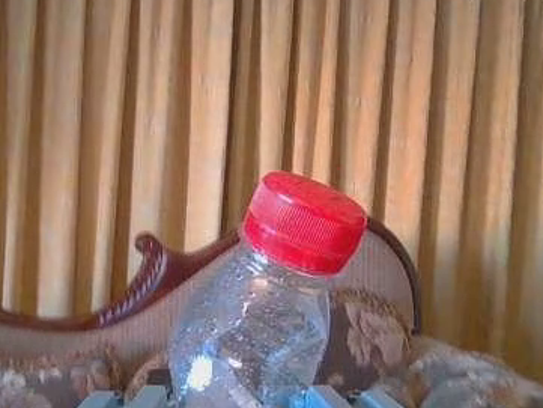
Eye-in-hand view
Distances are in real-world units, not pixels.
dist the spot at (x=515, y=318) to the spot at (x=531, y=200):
0.47 m
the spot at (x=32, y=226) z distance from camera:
2.14 m
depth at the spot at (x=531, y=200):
2.45 m
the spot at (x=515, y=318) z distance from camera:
2.41 m
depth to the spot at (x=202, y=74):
2.23 m
